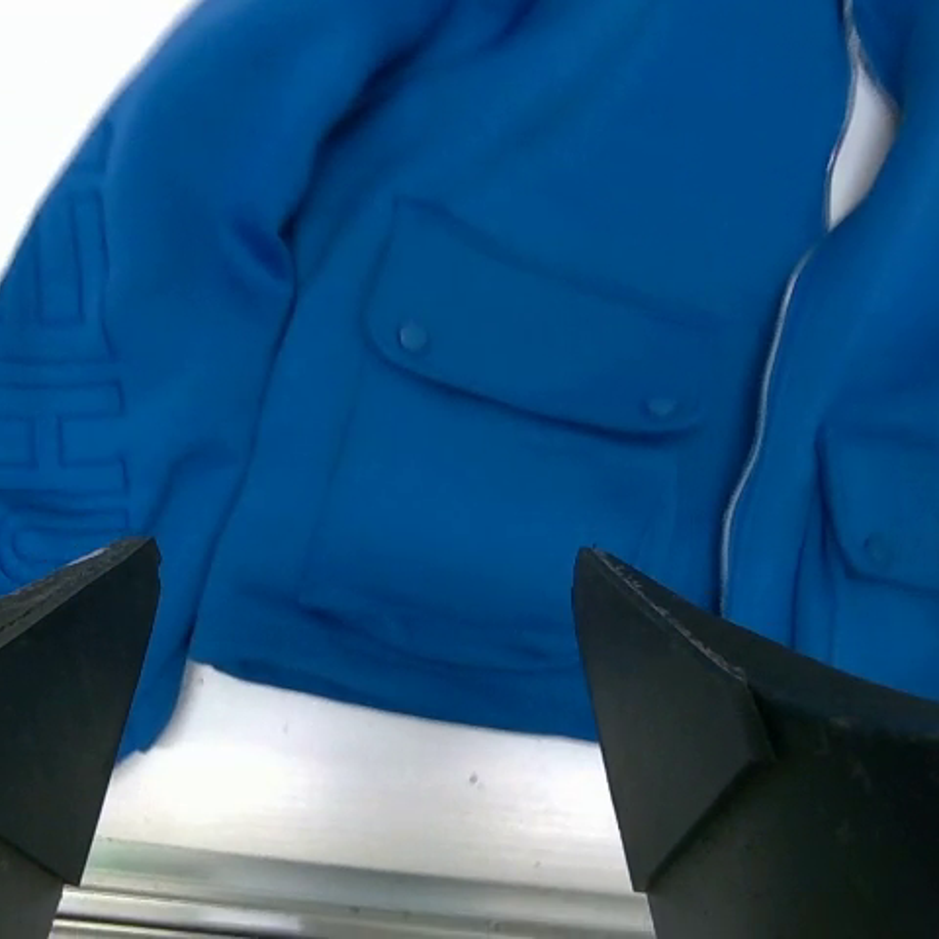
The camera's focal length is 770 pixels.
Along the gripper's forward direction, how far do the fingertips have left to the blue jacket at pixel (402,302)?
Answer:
The blue jacket at pixel (402,302): 19.1 centimeters.
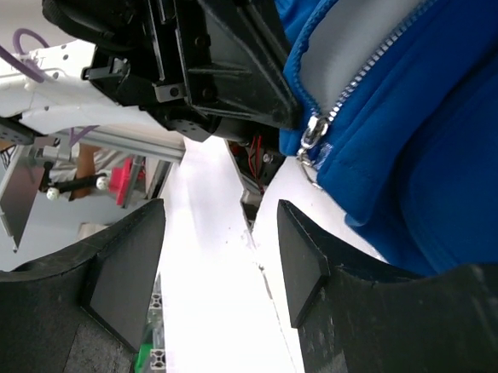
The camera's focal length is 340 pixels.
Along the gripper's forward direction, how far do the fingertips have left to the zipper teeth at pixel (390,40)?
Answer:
The zipper teeth at pixel (390,40): 3.7 centimeters.
